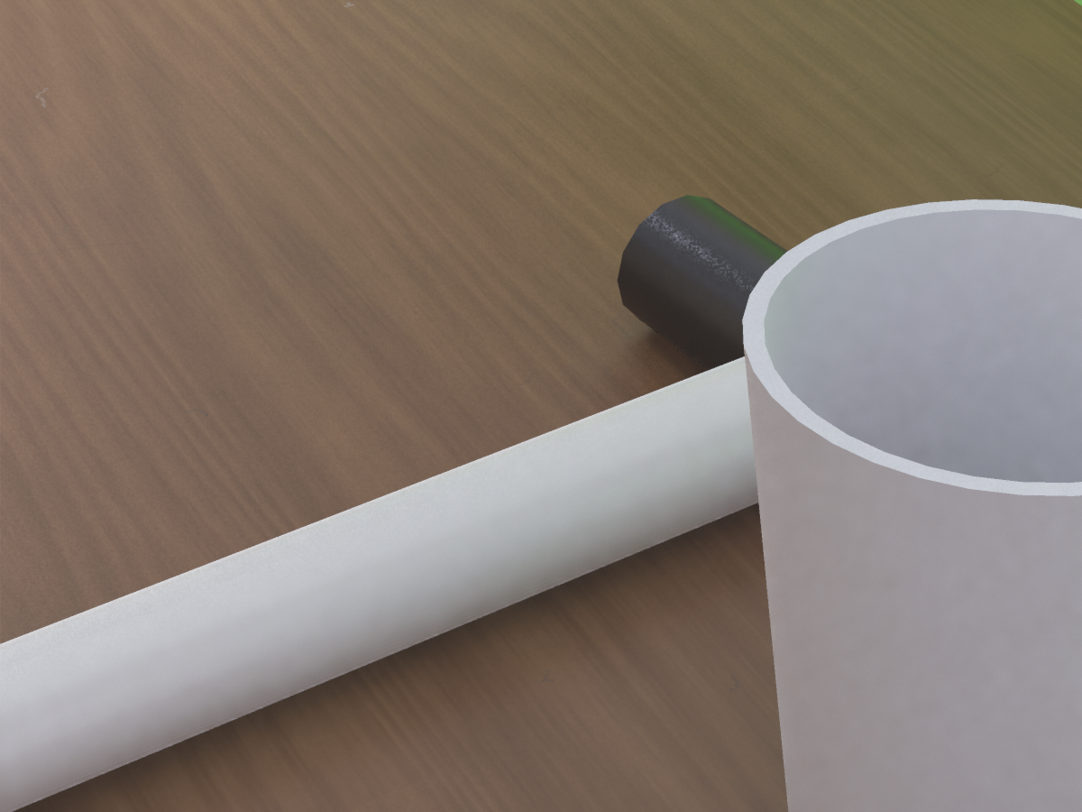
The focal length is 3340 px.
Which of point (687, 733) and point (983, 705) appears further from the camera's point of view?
point (687, 733)

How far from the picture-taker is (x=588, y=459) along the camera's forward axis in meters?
0.565

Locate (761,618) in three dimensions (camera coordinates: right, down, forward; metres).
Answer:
(0.038, 0.036, 0.569)

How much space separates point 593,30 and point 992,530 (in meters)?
0.334

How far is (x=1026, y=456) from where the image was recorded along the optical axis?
51.0 cm

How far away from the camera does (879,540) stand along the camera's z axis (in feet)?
1.463

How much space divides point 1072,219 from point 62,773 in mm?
176

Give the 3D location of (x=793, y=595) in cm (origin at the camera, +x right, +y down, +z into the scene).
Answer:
(3.5, 2.7, 46.9)

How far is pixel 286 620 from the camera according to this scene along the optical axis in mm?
533

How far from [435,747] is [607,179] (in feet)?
0.618

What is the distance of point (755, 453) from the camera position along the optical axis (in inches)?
18.52

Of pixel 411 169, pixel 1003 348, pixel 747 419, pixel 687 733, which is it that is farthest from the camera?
pixel 411 169

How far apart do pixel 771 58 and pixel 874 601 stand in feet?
1.003

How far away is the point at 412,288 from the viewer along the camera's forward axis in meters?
0.658

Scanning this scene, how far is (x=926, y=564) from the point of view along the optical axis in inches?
17.48

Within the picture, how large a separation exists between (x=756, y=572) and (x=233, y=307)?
0.130 metres

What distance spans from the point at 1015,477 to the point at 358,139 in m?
0.236

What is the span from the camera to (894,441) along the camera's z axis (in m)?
0.507

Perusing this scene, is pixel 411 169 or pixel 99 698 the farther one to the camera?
pixel 411 169

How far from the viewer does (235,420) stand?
24.34 inches

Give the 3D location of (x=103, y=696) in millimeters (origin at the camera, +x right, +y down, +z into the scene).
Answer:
(-68, 45, 517)

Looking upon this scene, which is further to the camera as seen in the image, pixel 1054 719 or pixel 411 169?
pixel 411 169

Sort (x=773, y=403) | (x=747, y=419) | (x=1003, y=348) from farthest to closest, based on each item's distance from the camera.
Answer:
(x=747, y=419), (x=1003, y=348), (x=773, y=403)
